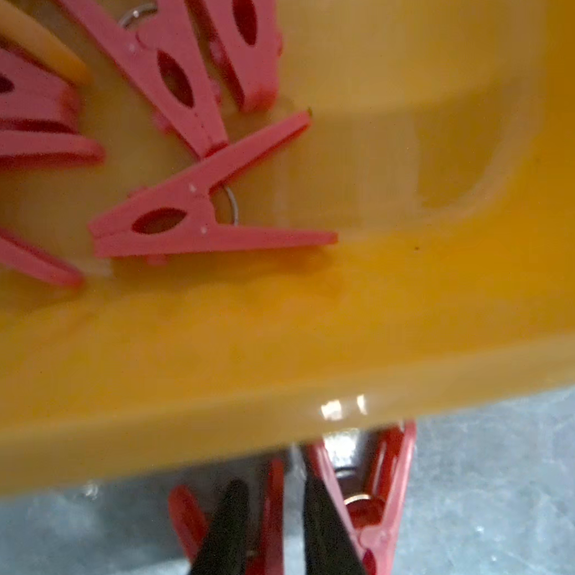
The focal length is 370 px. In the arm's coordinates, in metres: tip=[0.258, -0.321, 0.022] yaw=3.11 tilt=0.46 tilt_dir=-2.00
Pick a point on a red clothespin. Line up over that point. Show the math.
Red clothespin: pixel (152, 51)
Going straight down, the gripper lands at: (276, 477)
Gap right in the image ≈ -0.029 m
Gap up in the image ≈ 0.098 m
Image right, in the arm's axes = (cos(yaw), sin(yaw)) = (cos(3.11), sin(3.11)) = (-1.000, 0.032)
Image up, in the arm's axes = (-sin(yaw), cos(yaw)) = (-0.032, -1.000)
Move = gap right × image right + gap up × image up = -0.029 × (-1.000, 0.032) + 0.098 × (-0.032, -1.000) = (0.026, -0.099) m
Goal = tip + move = (0.258, -0.321) + (0.026, -0.099) = (0.284, -0.420) m
Distance to move = √(0.026² + (-0.099)²) = 0.102 m
Lined up before the move (within 0.02 m)? 0.102 ≥ 0.02, so no
